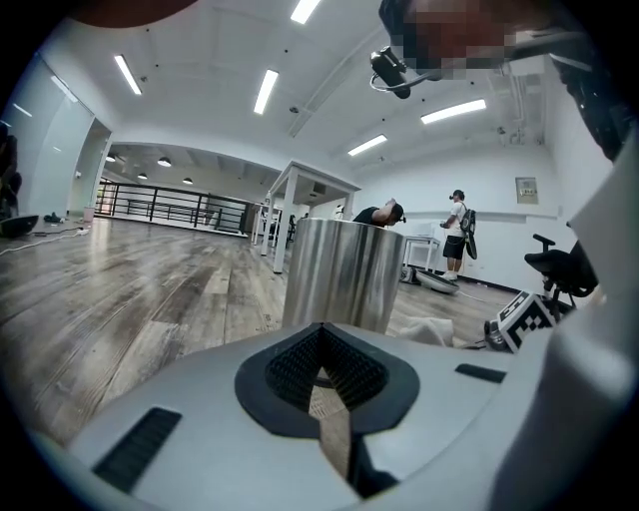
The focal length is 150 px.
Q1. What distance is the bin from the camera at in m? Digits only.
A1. 0.22

